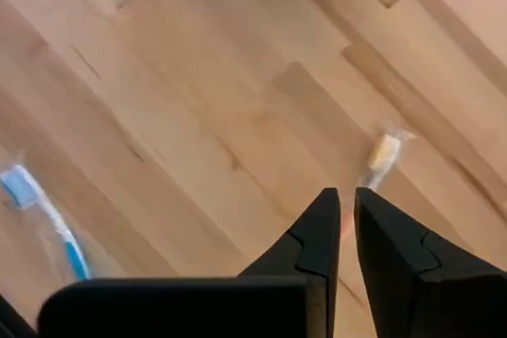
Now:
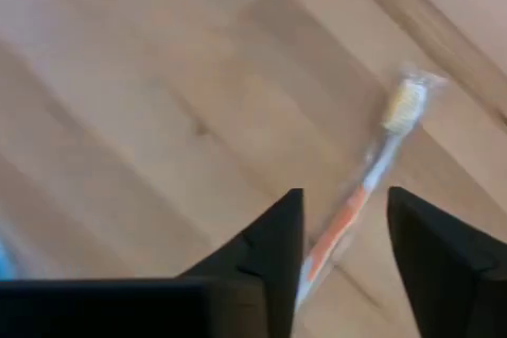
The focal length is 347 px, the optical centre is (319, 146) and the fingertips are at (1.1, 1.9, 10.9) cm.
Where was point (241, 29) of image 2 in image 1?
[267, 94]
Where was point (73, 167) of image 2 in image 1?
[140, 190]
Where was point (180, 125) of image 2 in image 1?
[220, 162]
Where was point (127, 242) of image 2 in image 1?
[176, 249]
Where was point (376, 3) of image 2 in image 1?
[366, 79]
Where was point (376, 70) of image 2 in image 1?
[364, 126]
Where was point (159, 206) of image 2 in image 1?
[202, 222]
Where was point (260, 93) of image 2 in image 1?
[279, 139]
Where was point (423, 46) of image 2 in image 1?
[400, 110]
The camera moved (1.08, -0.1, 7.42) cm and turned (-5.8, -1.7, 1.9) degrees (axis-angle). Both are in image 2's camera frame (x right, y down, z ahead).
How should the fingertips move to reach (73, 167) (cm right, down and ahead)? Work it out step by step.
Match in image 1: (140, 190)
Lens distortion: small
With the camera's turn undone = (140, 190) rotated by (5.8, 1.7, -1.9) degrees = (155, 160)
Parallax in x = 155 - 73 = 82 px
Pixels from centre = 155 - 319 = -164 px
Depth = (focal length × move right - pixels from centre × move ahead) / parallax = (347 × 1.08 - (-164) × 7.42) / 82 = (374.76 - (-1216.88)) / 82 = 1591.64 / 82 = 19.4 cm
Right of the camera ≈ -13.9 cm
Down from the camera ≈ 1.2 cm
From the fingertips = (right, down, depth) - fingertips = (-13.9, 1.2, 19.4) - (1.1, 1.9, 10.9) = (-15.0, -0.7, 8.5) cm
Between the fingers? no
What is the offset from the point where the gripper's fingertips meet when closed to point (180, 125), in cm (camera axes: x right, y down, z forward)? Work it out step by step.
Match in image 1: (220, 162)
Lens distortion: small
With the camera's turn undone = (220, 162) rotated by (5.8, 1.7, -1.9) degrees = (231, 130)
Parallax in x = 231 - 180 = 51 px
Pixels from centre = 231 - 319 = -88 px
Depth = (focal length × move right - pixels from centre × move ahead) / parallax = (347 × 1.08 - (-88) × 7.42) / 51 = (374.76 - (-652.96)) / 51 = 1027.72 / 51 = 20.2 cm
Right of the camera = (x - centre x) × depth / focal length = (180 - 319) × 20.2 / 347 = -8.1 cm
Down from the camera = (y - centre y) × depth / focal length = (125 - 146) × 20.2 / 347 = -1.2 cm
From the fingertips = (right, down, depth) - fingertips = (-8.1, -1.2, 20.2) - (1.1, 1.9, 10.9) = (-9.2, -3.1, 9.3) cm
Between the fingers? no
